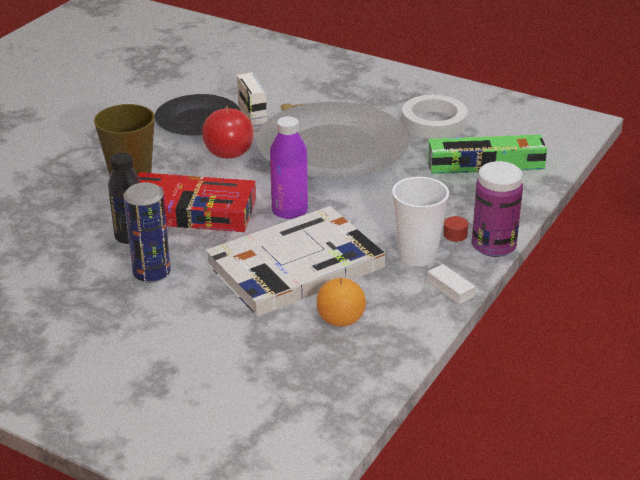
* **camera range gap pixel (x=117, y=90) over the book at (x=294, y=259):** 0.5 m
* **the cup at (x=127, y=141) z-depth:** 1.8 m
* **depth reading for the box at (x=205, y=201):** 1.7 m
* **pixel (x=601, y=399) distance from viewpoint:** 2.7 m
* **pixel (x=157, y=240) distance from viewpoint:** 1.6 m
